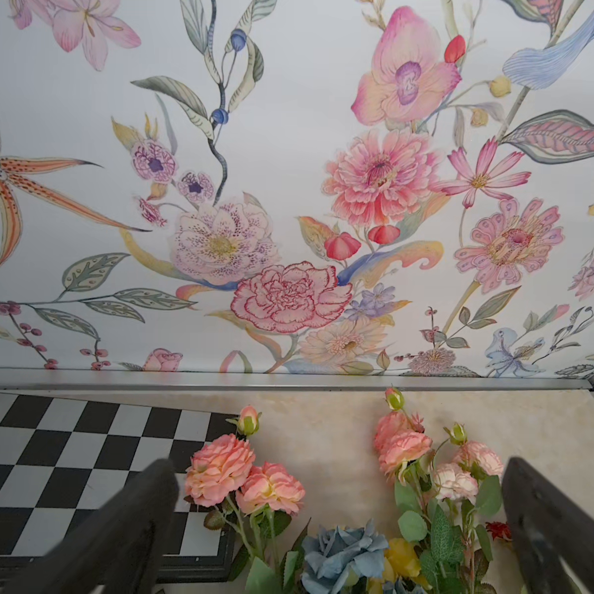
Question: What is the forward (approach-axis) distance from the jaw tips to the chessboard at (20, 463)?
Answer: I'd say 16.9 centimetres.

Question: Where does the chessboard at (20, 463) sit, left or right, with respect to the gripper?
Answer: Easy: left.

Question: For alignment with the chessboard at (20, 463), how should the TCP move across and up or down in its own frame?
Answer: Go 33.1 centimetres to the left and 21.7 centimetres down.

